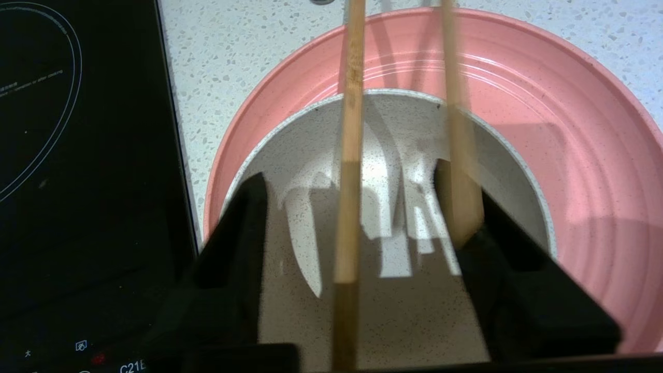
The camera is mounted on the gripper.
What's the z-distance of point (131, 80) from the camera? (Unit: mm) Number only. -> 238
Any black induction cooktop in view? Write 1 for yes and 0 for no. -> 1
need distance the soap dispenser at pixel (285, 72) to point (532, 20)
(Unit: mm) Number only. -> no soap dispenser in view
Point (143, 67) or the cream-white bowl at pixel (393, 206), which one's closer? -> cream-white bowl at pixel (393, 206)
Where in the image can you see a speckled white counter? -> (207, 47)
